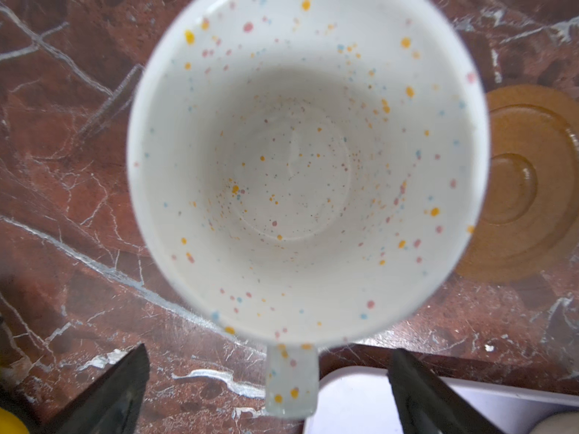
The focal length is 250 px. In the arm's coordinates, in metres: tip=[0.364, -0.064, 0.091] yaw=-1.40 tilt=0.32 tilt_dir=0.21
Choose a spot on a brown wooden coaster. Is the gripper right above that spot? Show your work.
Brown wooden coaster: pixel (549, 169)
Spot straight below the gripper: (267, 362)
Error right in the image ≈ 0.166 m
Error up in the image ≈ 0.071 m
Image right, in the arm's axes = (cos(yaw), sin(yaw)) = (cos(-1.40), sin(-1.40)) = (0.170, -0.985)
Image up, in the arm's axes = (-sin(yaw), cos(yaw)) = (0.985, 0.170)
Move = error right × image right + error up × image up = 0.166 × (0.170, -0.985) + 0.071 × (0.985, 0.170) = (0.098, -0.151) m
Target = tip + move = (0.364, -0.064) + (0.098, -0.151) = (0.462, -0.215) m
Length of the move = √(0.098² + (-0.151)²) = 0.180 m
Lined up (within 0.02 m)? 0.180 ≥ 0.02, so no
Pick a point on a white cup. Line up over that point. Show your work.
White cup: pixel (309, 125)
Spot straight below the gripper: (267, 362)
Error right in the image ≈ 0.023 m
Error up in the image ≈ 0.093 m
Image right, in the arm's axes = (cos(yaw), sin(yaw)) = (cos(-1.40), sin(-1.40)) = (0.170, -0.985)
Image up, in the arm's axes = (-sin(yaw), cos(yaw)) = (0.985, 0.170)
Move = error right × image right + error up × image up = 0.023 × (0.170, -0.985) + 0.093 × (0.985, 0.170) = (0.096, -0.007) m
Target = tip + move = (0.364, -0.064) + (0.096, -0.007) = (0.460, -0.071) m
Length of the move = √(0.096² + (-0.007)²) = 0.096 m
Lined up already (within 0.02 m)? 0.096 ≥ 0.02, so no
